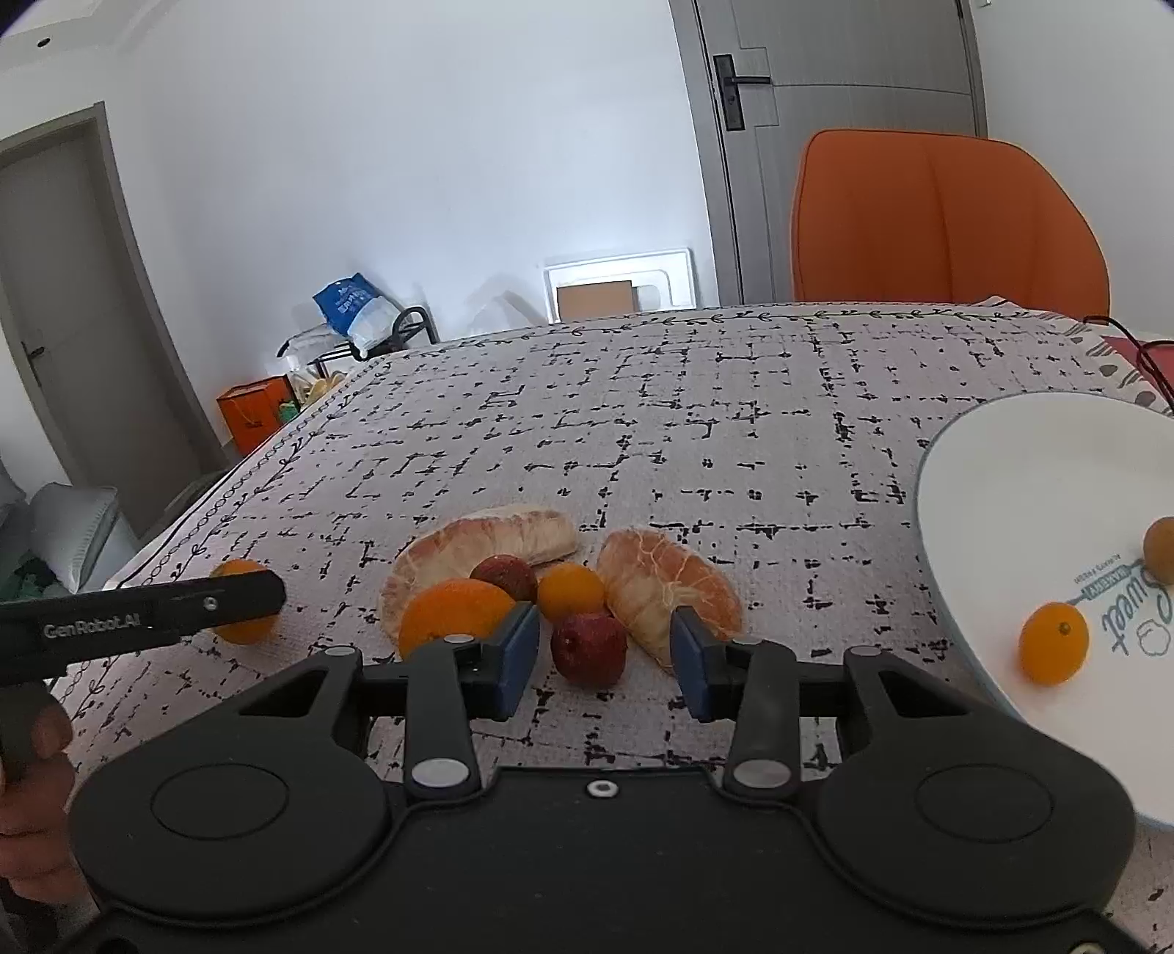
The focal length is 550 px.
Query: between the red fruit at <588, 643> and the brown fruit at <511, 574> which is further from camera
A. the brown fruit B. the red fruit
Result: A
